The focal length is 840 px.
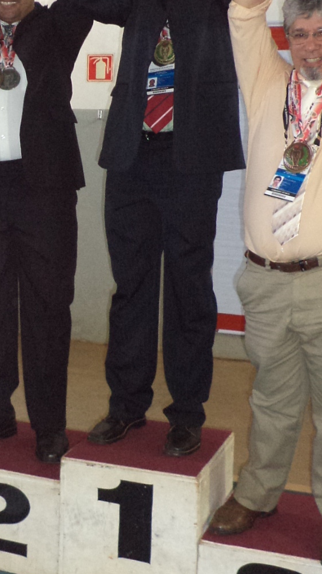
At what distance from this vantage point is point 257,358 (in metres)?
2.29

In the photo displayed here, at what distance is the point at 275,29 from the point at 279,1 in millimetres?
171

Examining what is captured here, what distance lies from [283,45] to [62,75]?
254 cm

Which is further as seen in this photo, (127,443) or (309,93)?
(127,443)

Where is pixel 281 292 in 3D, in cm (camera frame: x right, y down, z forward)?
(31, 1, 219)

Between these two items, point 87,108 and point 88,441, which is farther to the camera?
point 87,108

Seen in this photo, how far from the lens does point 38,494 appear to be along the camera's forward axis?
98.6 inches

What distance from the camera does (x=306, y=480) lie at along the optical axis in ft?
10.9

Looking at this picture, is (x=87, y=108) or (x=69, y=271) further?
(x=87, y=108)

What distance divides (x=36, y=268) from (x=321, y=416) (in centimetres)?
90

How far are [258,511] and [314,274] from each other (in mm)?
724

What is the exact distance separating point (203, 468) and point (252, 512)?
0.19m

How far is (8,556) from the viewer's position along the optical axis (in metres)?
2.59

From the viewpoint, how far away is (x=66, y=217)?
252cm

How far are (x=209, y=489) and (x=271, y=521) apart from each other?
0.20m

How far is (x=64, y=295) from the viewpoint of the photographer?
256 centimetres

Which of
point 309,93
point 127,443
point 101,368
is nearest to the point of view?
point 309,93

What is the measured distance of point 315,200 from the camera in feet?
6.95

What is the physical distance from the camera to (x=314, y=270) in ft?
7.10

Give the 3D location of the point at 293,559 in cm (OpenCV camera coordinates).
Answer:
(33, 68, 225)

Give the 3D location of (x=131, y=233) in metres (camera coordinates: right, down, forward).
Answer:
(-0.08, -0.15, 2.42)

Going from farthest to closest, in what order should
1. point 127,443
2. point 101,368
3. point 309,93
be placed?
1. point 101,368
2. point 127,443
3. point 309,93

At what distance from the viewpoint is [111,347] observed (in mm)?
2550
